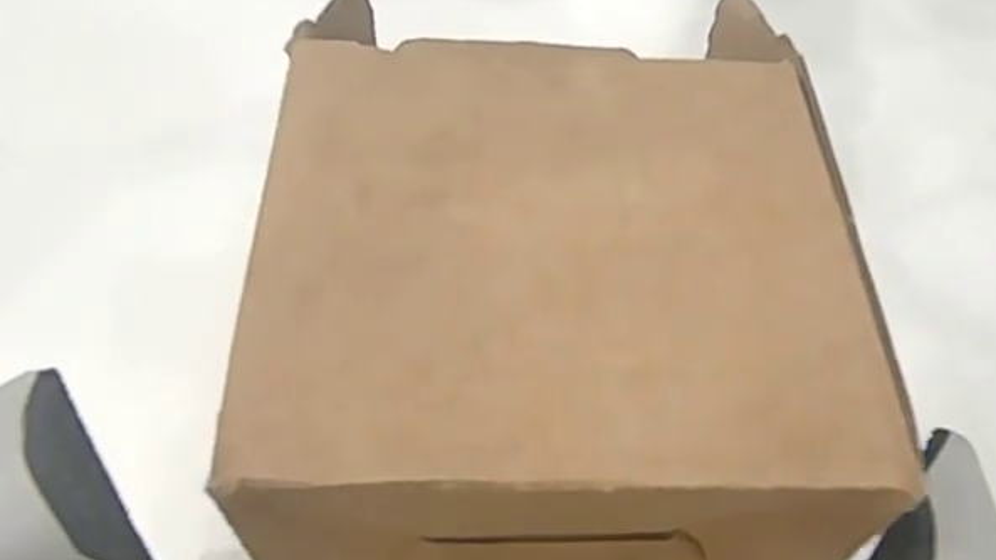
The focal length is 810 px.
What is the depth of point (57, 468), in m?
0.090
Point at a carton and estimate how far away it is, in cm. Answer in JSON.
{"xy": [548, 258], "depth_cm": 10.4}
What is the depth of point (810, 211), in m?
0.109
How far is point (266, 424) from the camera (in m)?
0.091
